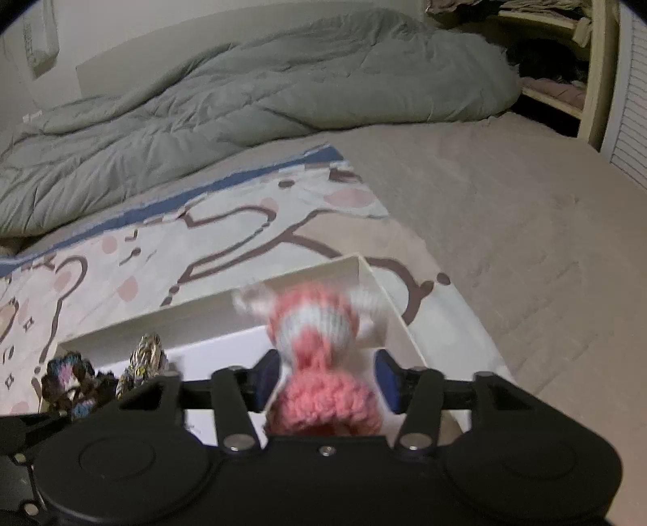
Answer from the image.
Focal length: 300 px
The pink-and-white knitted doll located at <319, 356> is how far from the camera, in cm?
Roughly 11.7 centimeters
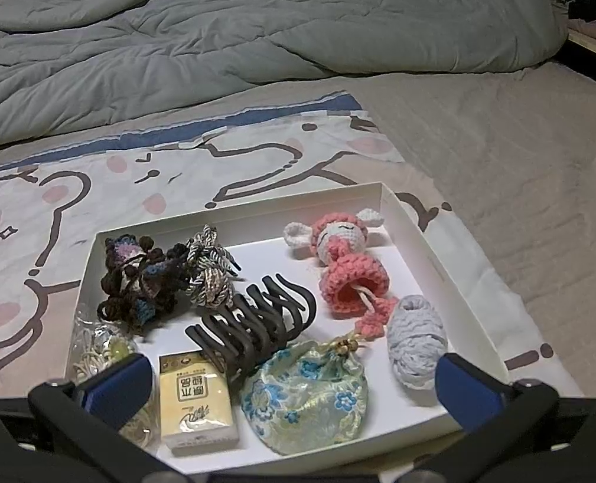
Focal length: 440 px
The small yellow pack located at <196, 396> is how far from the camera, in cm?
Roughly 29.9 centimeters
